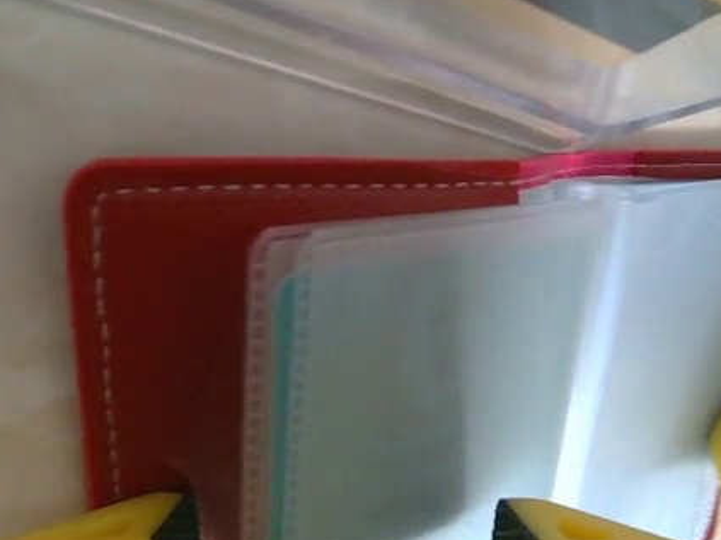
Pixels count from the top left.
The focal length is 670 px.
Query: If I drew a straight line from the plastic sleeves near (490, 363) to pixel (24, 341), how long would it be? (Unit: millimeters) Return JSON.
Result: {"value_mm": 66}
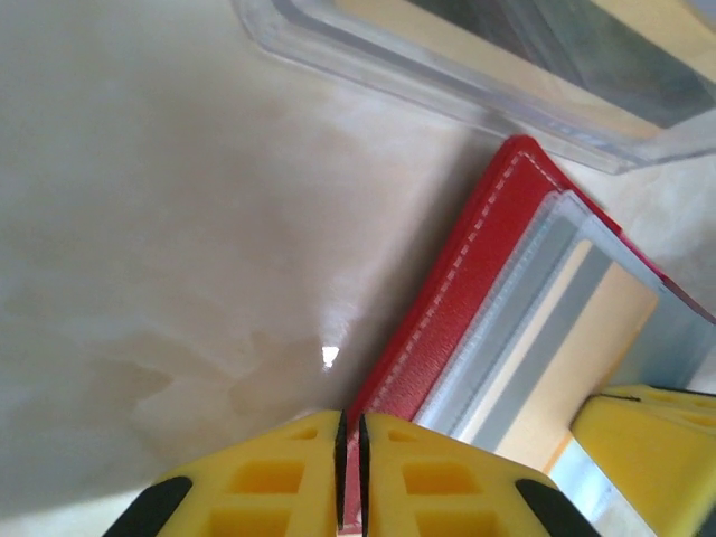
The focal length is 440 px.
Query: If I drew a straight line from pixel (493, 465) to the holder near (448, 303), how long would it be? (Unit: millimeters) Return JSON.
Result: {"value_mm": 36}
